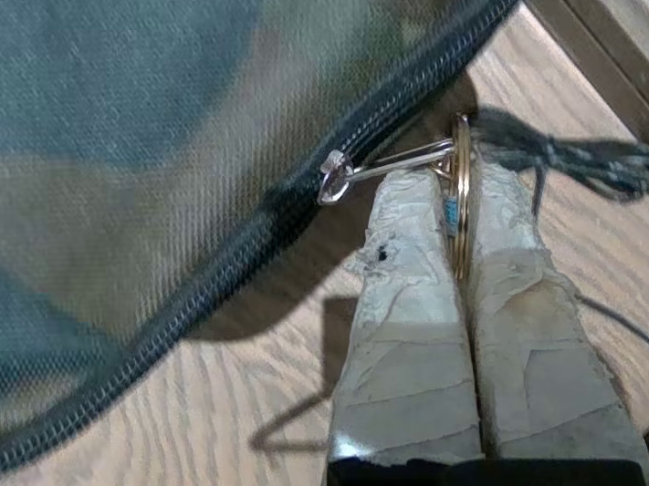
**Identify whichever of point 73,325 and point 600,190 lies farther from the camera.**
point 600,190

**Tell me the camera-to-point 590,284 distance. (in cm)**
29.8

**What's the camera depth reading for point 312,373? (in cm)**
30.8

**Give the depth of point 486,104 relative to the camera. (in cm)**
28.9

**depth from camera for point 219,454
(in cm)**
31.4

